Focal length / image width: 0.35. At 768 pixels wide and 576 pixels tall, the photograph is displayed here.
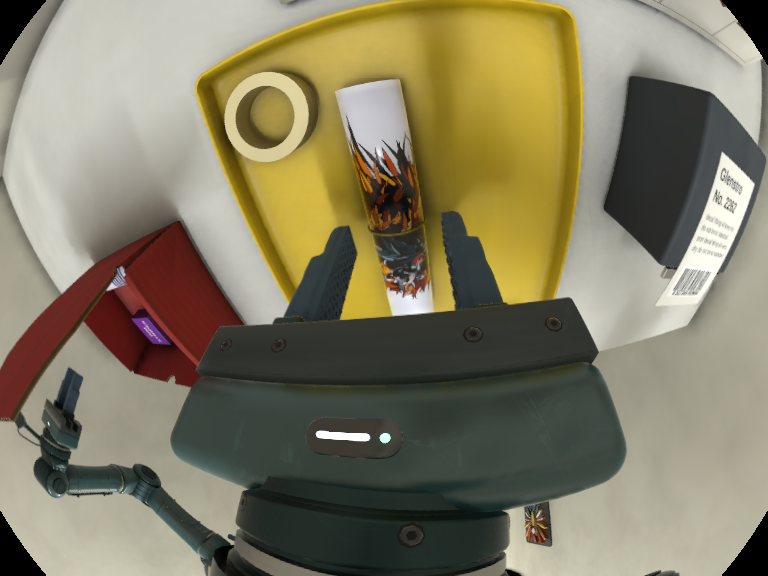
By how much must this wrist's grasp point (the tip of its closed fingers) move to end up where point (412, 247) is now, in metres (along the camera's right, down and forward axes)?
(0.010, 0.007, 0.009)

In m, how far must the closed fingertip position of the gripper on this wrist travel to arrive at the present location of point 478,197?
0.061

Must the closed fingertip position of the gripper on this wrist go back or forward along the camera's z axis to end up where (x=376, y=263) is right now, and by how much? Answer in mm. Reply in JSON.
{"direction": "forward", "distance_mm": 51}

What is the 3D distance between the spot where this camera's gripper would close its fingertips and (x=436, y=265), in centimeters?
6.0

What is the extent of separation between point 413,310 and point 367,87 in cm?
14.5

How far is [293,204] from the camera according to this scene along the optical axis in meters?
0.171

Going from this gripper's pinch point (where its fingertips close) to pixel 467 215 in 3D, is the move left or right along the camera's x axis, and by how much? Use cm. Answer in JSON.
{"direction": "right", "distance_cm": 4.8}

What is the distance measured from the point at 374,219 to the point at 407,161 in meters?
0.039

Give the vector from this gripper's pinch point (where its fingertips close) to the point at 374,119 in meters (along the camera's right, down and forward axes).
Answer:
(-0.012, -0.049, -0.040)

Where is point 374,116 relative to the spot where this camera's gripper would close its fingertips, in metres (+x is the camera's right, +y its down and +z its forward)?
(-0.012, -0.050, -0.041)

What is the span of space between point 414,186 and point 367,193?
0.085 ft

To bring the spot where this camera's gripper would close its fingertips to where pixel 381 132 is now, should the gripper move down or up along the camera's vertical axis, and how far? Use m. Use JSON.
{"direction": "up", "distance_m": 0.044}

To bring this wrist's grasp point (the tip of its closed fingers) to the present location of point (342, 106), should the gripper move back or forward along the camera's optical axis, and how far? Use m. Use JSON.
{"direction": "back", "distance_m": 0.039}

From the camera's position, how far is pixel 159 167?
15.0 centimetres

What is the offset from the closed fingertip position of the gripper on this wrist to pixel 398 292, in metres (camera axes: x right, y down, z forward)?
(0.002, 0.034, 0.033)

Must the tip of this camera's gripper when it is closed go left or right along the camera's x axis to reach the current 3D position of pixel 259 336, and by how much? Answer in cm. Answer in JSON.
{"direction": "left", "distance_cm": 4.4}

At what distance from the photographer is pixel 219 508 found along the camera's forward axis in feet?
2.145

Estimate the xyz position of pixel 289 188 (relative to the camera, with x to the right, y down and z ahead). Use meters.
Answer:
(-0.063, -0.067, 0.163)

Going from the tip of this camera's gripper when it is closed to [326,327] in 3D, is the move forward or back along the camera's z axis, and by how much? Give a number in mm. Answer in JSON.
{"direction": "back", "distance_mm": 79}

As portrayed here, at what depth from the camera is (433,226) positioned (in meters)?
0.177
